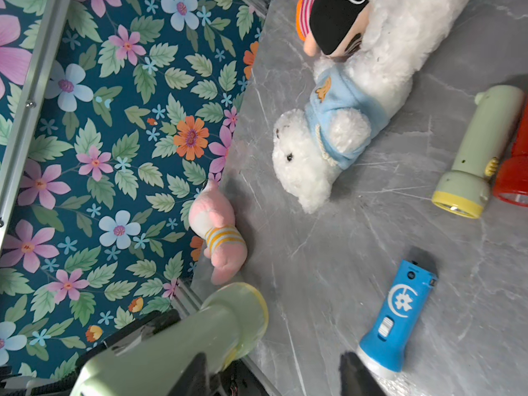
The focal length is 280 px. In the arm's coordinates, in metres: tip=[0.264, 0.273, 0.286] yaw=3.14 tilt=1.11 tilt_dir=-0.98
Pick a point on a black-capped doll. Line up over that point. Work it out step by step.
Black-capped doll: pixel (334, 11)
Where the gripper would land: (490, 344)
Gap right in the picture: about -0.061 m
Gap up in the picture: about 0.391 m
Picture right, in the arm's axes = (cos(yaw), sin(yaw)) = (cos(3.14), sin(3.14)) = (-1.000, 0.002)
Picture up, in the arm's axes = (-sin(yaw), cos(yaw)) = (-0.002, -1.000)
Move = gap right * picture right + gap up * picture up = -0.061 * (-1.000, 0.002) + 0.391 * (-0.002, -1.000) = (0.060, -0.391) m
Goal = tip + move = (0.264, 0.273) + (0.060, -0.391) = (0.324, -0.118) m
Distance to move = sqrt(0.060^2 + (-0.391)^2) = 0.396 m
Lined up before moving (within 0.02 m)? 0.396 >= 0.02, so no
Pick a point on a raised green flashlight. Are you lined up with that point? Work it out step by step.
Raised green flashlight: pixel (136, 376)
Where the gripper would land: (490, 344)
Gap right in the picture: about -0.060 m
Gap up in the picture: about -0.007 m
Picture right, in the arm's axes = (cos(yaw), sin(yaw)) = (cos(3.14), sin(3.14)) = (-1.000, 0.002)
Picture up, in the arm's axes = (-sin(yaw), cos(yaw)) = (-0.002, -1.000)
Move = gap right * picture right + gap up * picture up = -0.060 * (-1.000, 0.002) + (-0.007) * (-0.002, -1.000) = (0.060, 0.007) m
Goal = tip + move = (0.264, 0.273) + (0.060, 0.007) = (0.324, 0.280) m
Distance to move = sqrt(0.060^2 + 0.007^2) = 0.060 m
Lined up (within 0.02 m)? 0.060 >= 0.02, so no
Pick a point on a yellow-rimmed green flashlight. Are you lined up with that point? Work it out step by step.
Yellow-rimmed green flashlight: pixel (482, 142)
Where the gripper would land: (490, 344)
Gap right in the picture: about 0.044 m (measured parallel to the ground, though from here the point appears left of the landing spot)
Gap up in the picture: about 0.168 m
Picture right, in the arm's axes = (cos(yaw), sin(yaw)) = (cos(3.14), sin(3.14)) = (-1.000, 0.002)
Picture up, in the arm's axes = (-sin(yaw), cos(yaw)) = (-0.002, -1.000)
Move = gap right * picture right + gap up * picture up = 0.044 * (-1.000, 0.002) + 0.168 * (-0.002, -1.000) = (-0.044, -0.168) m
Goal = tip + move = (0.264, 0.273) + (-0.044, -0.168) = (0.220, 0.105) m
Distance to move = sqrt((-0.044)^2 + (-0.168)^2) = 0.174 m
Lined up (within 0.02 m)? 0.174 >= 0.02, so no
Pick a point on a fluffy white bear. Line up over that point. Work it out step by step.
Fluffy white bear: pixel (301, 171)
Where the gripper would land: (490, 344)
Gap right in the picture: about -0.143 m
Gap up in the picture: about 0.196 m
Picture right, in the arm's axes = (cos(yaw), sin(yaw)) = (cos(3.14), sin(3.14)) = (-1.000, 0.002)
Picture up, in the arm's axes = (-sin(yaw), cos(yaw)) = (-0.002, -1.000)
Move = gap right * picture right + gap up * picture up = -0.143 * (-1.000, 0.002) + 0.196 * (-0.002, -1.000) = (0.143, -0.196) m
Goal = tip + move = (0.264, 0.273) + (0.143, -0.196) = (0.407, 0.077) m
Distance to move = sqrt(0.143^2 + (-0.196)^2) = 0.243 m
Lined up before moving (within 0.02 m)? 0.243 >= 0.02, so no
